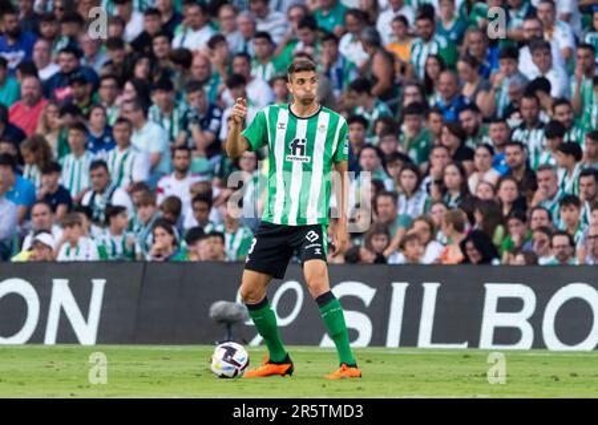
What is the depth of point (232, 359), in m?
14.047
